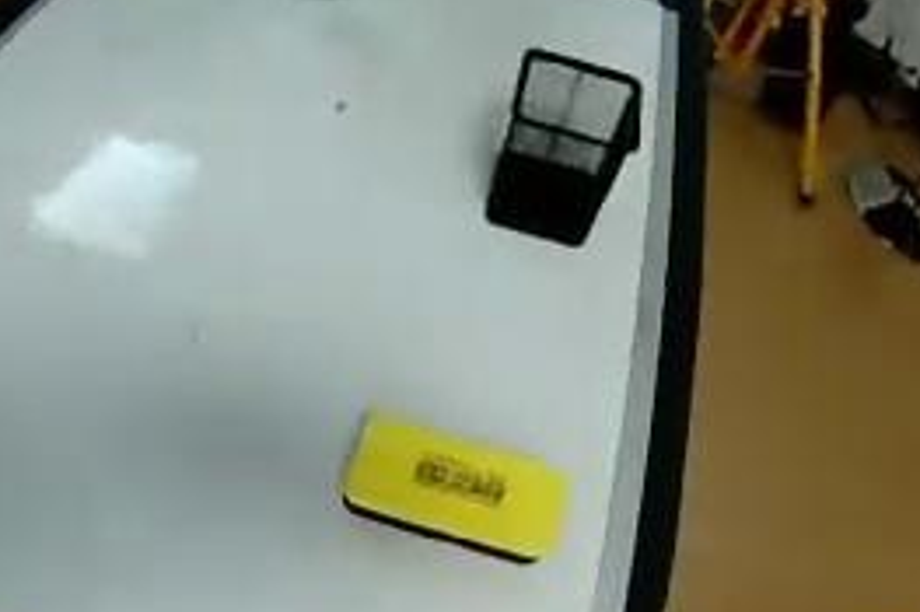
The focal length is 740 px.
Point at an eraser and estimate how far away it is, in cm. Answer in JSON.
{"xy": [453, 487], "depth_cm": 36.6}
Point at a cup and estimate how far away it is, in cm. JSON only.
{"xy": [564, 141], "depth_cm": 42.2}
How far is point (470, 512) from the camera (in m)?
0.36
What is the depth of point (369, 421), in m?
0.38
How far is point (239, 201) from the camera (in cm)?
47.3
